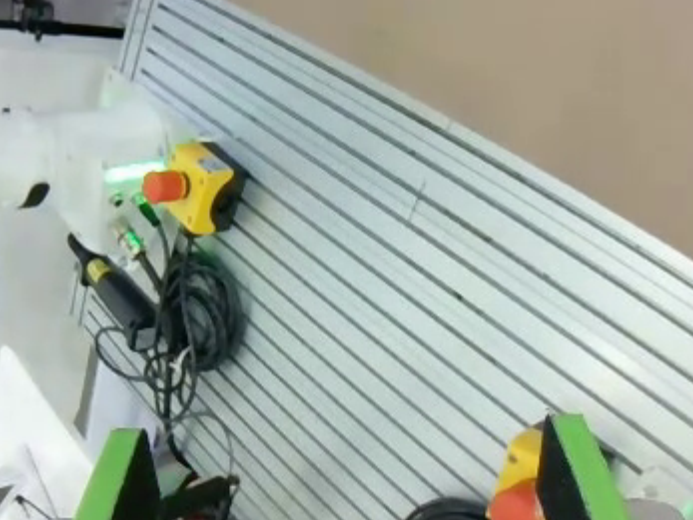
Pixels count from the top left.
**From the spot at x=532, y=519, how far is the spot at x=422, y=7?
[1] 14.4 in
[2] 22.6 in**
[1] 14.4 in

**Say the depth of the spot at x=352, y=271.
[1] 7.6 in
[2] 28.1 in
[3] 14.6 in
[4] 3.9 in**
[2] 28.1 in

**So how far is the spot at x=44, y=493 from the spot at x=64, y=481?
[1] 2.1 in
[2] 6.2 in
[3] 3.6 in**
[3] 3.6 in

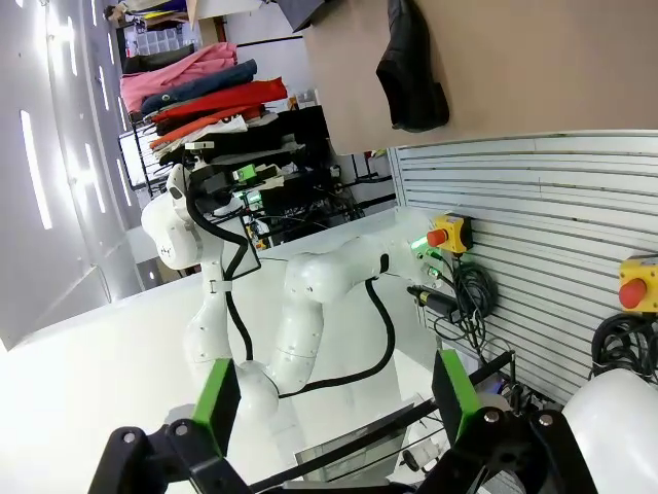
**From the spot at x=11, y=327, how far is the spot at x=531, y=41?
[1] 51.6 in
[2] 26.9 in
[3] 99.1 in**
[3] 99.1 in

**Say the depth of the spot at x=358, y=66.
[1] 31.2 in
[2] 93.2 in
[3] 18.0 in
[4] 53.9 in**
[1] 31.2 in

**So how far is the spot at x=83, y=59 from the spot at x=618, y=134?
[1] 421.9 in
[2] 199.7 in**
[2] 199.7 in

